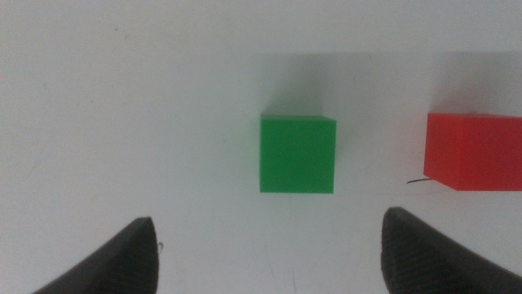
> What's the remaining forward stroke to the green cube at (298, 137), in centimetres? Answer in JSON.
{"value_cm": 12}
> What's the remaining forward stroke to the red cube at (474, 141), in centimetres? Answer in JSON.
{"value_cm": 12}
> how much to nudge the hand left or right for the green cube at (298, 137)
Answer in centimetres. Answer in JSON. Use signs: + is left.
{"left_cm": -2}
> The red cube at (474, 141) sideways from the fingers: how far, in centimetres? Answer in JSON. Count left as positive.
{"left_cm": -13}
